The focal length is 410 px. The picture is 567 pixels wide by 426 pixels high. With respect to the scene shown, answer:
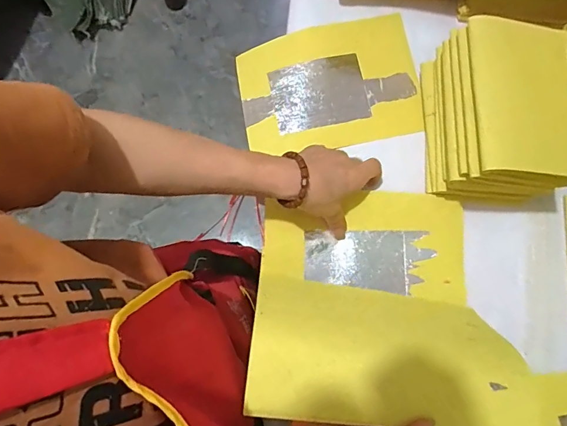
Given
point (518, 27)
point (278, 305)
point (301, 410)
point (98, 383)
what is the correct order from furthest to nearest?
point (518, 27) > point (278, 305) > point (301, 410) > point (98, 383)

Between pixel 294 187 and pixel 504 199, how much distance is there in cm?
26.1

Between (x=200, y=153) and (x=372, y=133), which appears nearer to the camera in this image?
(x=200, y=153)

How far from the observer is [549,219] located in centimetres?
47.5

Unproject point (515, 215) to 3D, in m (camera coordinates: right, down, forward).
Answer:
(0.271, 0.003, 0.471)

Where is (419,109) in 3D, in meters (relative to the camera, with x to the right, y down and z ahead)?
(0.167, -0.127, 0.500)

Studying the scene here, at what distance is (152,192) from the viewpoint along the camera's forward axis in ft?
1.218

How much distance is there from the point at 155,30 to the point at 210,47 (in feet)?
0.681

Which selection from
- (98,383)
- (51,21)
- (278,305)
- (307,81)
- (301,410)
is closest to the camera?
(98,383)

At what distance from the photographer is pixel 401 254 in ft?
1.522

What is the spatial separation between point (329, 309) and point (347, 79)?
11.40 inches

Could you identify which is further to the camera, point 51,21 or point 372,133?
point 51,21

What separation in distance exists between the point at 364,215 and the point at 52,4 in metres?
1.615

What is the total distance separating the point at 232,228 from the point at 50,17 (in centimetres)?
102.8

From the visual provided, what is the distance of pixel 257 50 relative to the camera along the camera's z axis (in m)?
0.534

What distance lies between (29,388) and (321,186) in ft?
0.949

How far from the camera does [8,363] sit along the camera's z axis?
155 millimetres

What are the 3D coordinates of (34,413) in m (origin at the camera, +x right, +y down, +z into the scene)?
(-0.097, 0.078, 0.162)

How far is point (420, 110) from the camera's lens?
0.499 metres

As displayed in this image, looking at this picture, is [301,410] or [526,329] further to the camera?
[526,329]

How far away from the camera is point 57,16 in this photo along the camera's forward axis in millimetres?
1539

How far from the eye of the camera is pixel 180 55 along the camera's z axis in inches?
60.71

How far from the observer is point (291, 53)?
52.6cm
